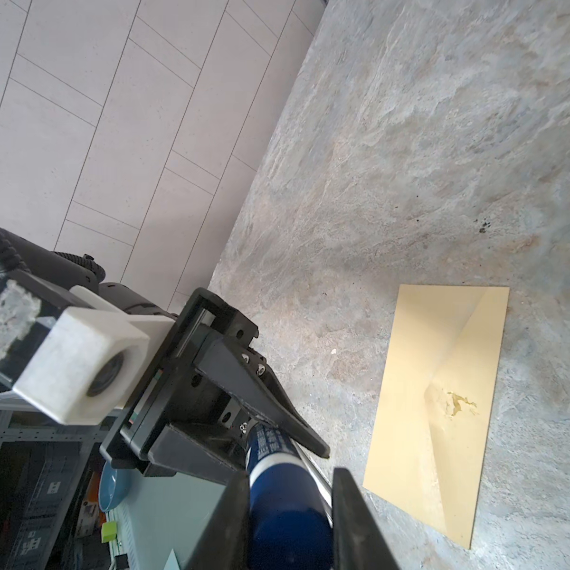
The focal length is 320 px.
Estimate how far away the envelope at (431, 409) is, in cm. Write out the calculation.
Real span ~ 10.7 cm
Opposite edges: (379, 401), (489, 418)
Apparent span = sqrt((489 - 379)**2 + (418 - 401)**2) = 111 px
Depth = focal length * real span / apparent span = 320 * 10.7 / 111 = 30.8 cm
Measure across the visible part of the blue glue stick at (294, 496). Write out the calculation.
Real span ~ 1.8 cm
Opposite edges: (249, 497), (320, 496)
Apparent span = sqrt((320 - 249)**2 + (497 - 496)**2) = 71 px
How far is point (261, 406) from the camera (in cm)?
15.7
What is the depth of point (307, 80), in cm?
65.9
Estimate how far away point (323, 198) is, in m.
0.53
